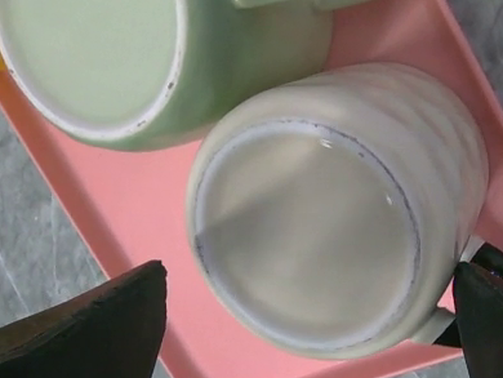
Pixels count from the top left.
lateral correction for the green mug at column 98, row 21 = Left
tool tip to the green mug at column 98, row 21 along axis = 4.9 cm
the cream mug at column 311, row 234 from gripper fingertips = 1.8 cm
